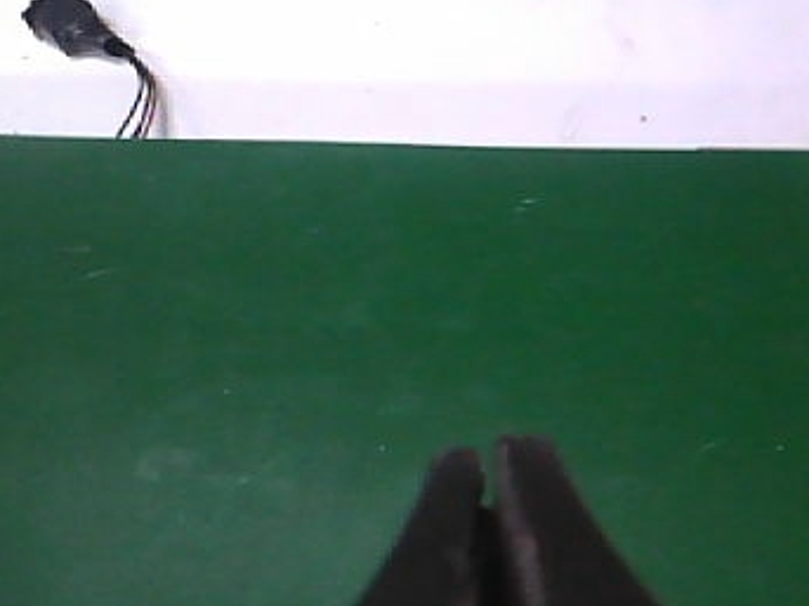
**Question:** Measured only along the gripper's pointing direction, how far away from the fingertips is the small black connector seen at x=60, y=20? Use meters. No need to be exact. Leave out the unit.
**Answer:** 0.33

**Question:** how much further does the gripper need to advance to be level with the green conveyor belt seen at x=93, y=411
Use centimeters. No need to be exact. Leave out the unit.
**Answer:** 16

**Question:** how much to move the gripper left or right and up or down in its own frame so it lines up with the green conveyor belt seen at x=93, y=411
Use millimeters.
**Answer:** left 99, then down 75

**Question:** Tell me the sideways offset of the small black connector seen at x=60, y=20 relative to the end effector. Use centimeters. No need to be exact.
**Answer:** left 16

